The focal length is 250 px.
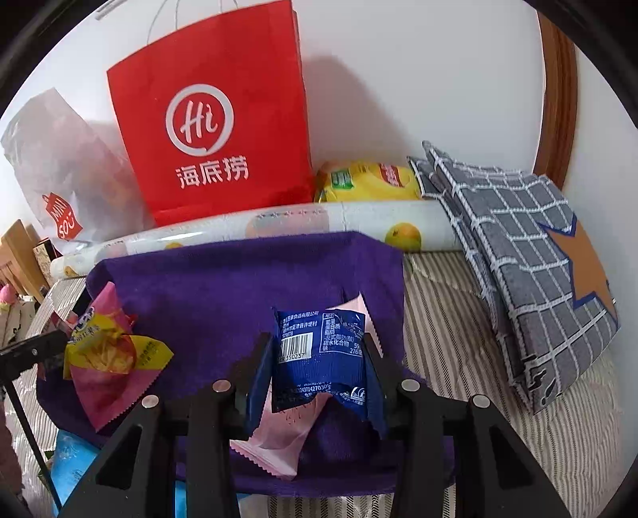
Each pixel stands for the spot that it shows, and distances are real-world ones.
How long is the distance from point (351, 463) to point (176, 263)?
24.5 centimetres

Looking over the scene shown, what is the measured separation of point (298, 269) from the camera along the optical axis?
0.233m

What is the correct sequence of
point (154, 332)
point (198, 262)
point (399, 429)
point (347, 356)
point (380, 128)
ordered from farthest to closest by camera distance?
point (380, 128) → point (198, 262) → point (154, 332) → point (347, 356) → point (399, 429)

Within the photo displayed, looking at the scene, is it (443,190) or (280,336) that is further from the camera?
(443,190)

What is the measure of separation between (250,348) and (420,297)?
0.159 metres

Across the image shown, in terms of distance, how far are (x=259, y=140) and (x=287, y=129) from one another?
31 mm

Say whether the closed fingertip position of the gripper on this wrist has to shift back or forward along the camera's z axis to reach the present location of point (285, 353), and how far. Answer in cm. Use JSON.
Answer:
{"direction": "back", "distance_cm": 2.3}

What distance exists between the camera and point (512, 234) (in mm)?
205

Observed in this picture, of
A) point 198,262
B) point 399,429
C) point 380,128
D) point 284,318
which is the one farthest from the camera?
point 380,128

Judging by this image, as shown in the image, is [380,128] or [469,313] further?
[380,128]

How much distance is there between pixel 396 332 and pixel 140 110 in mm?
340

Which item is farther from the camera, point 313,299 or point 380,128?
point 380,128

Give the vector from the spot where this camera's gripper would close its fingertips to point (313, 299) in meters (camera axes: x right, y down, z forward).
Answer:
(-0.003, -0.018, 0.080)

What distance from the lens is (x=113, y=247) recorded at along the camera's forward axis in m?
0.239

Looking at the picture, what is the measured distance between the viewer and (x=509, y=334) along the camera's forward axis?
152mm

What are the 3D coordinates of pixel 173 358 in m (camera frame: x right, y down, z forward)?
(-0.121, 0.070, 0.177)

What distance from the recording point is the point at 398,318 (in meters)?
0.169

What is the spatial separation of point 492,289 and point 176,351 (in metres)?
0.278

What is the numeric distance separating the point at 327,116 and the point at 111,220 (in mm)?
352

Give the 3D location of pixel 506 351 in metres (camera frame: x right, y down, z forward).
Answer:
(0.159, 0.062, 0.151)

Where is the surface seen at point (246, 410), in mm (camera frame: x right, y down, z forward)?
(-22, 44, 70)

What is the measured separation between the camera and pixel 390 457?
0.321ft

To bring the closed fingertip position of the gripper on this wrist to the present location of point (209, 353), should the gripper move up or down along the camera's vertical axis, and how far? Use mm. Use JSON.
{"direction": "down", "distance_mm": 26}

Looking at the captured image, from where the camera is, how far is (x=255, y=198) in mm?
266

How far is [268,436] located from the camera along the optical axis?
0.110 m

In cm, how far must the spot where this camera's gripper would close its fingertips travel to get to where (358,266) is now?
9.5

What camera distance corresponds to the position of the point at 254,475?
0.097 meters
